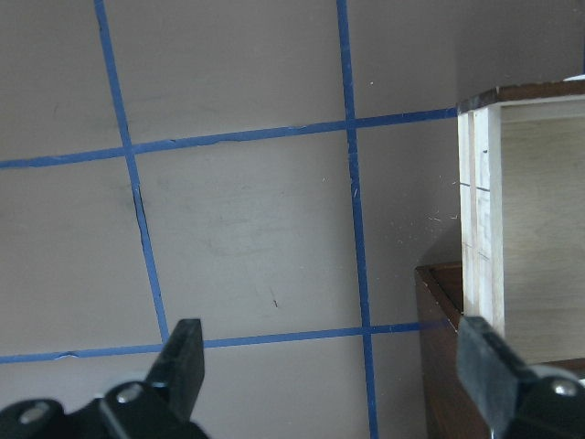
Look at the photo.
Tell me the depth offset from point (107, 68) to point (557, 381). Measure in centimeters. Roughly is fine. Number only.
-34
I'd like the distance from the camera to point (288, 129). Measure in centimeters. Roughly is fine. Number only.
45
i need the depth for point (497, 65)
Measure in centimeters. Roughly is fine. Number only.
43
